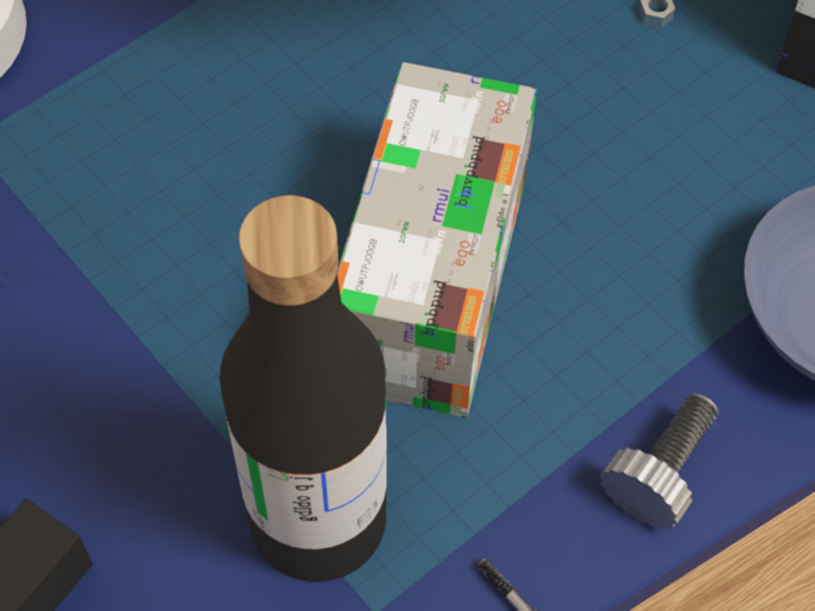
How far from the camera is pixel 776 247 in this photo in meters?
0.729

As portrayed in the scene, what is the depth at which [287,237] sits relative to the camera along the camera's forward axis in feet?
1.577

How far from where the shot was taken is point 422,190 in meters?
0.673

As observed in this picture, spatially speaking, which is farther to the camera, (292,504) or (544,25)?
(544,25)

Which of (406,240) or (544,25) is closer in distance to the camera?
(406,240)

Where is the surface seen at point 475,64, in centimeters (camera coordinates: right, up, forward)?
(3.5, 12.5, 80.7)

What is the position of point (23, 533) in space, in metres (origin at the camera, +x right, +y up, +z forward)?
(-0.158, -0.094, 0.640)

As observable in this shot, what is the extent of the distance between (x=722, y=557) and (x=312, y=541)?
1106mm

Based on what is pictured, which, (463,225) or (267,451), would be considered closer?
(267,451)

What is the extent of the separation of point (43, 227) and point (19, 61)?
0.343 feet

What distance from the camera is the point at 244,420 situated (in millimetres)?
548

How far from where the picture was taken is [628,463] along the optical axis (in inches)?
25.90

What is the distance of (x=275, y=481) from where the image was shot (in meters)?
0.577

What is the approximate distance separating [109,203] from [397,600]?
0.808ft

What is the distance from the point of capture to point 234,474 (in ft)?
2.270

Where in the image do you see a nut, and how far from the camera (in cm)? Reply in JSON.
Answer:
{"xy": [655, 16], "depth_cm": 81.3}

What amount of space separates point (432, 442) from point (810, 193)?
0.211m

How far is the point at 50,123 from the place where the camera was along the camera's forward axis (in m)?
0.785
